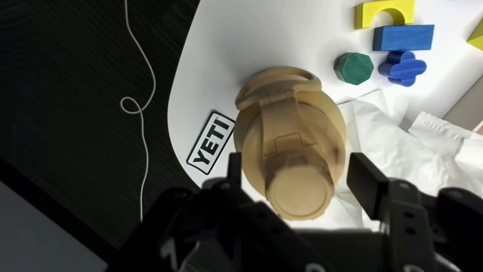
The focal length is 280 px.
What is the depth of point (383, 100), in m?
0.397
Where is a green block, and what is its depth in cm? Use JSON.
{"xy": [354, 66], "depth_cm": 34.9}
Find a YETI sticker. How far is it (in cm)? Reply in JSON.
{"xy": [217, 130], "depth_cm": 43.4}
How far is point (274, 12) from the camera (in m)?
0.373
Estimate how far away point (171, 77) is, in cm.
125.0
